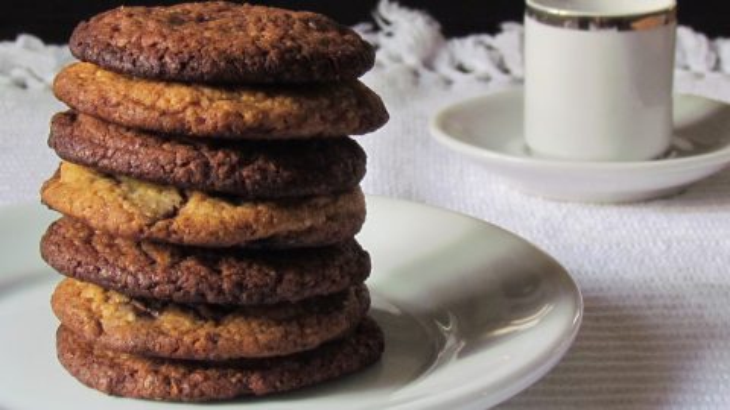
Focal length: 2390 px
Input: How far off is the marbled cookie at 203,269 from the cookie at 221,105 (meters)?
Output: approximately 0.039 m
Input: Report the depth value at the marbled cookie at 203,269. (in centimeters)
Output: approximately 54.6 cm
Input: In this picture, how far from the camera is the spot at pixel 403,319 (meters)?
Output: approximately 0.612 m
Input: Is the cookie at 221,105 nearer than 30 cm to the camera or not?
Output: no
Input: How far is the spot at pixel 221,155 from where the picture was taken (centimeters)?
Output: approximately 54.0 cm
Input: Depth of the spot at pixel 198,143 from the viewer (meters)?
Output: approximately 0.543 m
